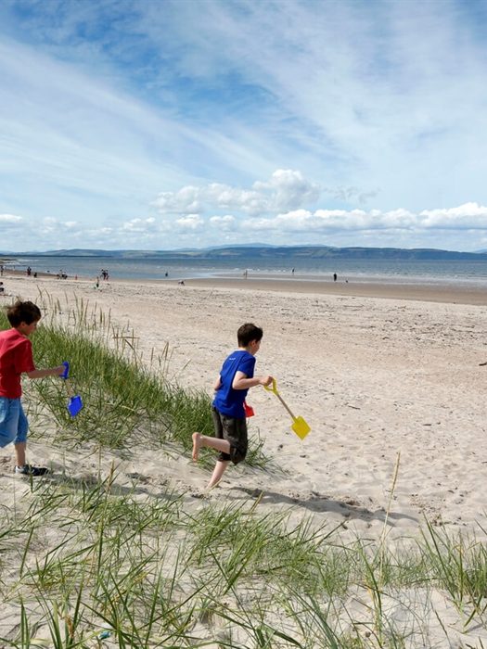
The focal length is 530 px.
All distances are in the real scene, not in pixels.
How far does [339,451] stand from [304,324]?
41.3 feet

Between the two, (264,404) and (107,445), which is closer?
(107,445)

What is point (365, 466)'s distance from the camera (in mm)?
6164

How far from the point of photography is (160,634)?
229 centimetres

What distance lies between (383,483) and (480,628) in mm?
3144

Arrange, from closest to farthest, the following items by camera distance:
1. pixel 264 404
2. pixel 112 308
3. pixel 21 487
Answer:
pixel 21 487, pixel 264 404, pixel 112 308

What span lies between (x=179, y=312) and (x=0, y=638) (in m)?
18.7

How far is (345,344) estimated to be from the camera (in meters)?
15.2

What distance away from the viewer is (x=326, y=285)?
48938 millimetres

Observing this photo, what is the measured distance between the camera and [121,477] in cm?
466

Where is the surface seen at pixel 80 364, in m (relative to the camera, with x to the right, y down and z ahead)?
(-1.95, 0.48, 6.32)

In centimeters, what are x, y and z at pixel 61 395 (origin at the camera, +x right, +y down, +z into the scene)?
(-189, 74, 551)

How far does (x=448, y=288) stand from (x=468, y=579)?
45075mm

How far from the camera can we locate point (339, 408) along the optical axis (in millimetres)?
8594

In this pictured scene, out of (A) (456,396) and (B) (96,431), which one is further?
(A) (456,396)

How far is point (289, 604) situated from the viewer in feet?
8.47

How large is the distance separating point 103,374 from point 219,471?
6.80 ft

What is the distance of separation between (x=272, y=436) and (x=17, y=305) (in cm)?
388

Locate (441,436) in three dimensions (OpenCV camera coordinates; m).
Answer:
(2.83, 1.60, 7.58)

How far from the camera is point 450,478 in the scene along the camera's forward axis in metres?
6.03

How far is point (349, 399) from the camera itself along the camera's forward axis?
925cm

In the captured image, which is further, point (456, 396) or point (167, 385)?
point (456, 396)

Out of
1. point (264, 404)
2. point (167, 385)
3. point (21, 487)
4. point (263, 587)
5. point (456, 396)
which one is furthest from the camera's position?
point (456, 396)
